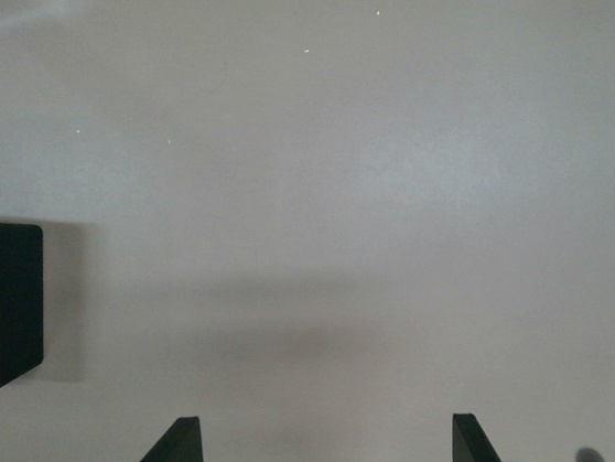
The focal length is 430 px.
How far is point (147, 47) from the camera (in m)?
0.614
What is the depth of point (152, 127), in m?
0.627
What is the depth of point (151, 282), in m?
0.654
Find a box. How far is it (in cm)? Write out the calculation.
Pixel: (20, 298)
Endpoints: (22, 224), (22, 375)
Span in the image = 375 − 224 = 151 px
Actual span ≈ 22.4 cm
Depth = focal length × actual span ÷ span in the image = 430 × 22.4 ÷ 151 = 63.8 cm
